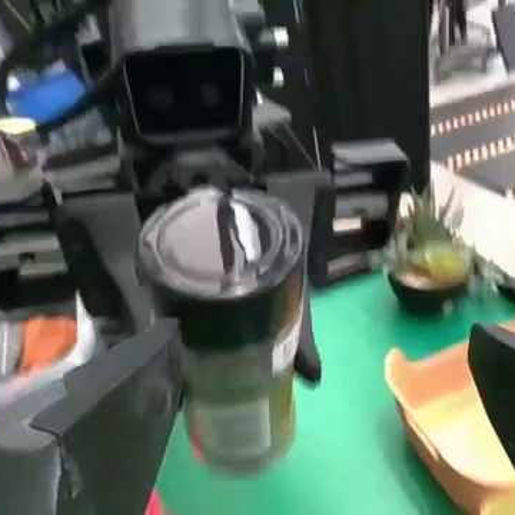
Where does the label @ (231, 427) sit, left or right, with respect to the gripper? left
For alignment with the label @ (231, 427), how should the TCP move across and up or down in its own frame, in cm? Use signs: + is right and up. -2.8, -4.1
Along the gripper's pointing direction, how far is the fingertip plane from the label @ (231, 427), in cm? 1.7
